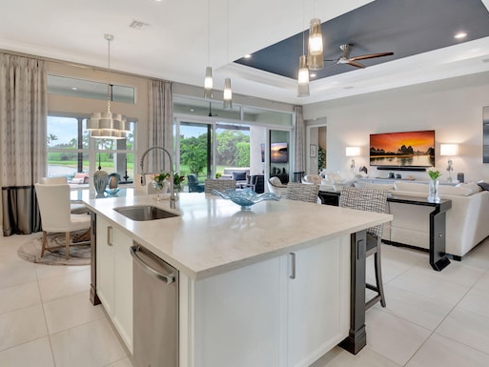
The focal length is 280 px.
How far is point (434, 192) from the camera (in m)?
3.432
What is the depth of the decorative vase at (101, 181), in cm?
393.1
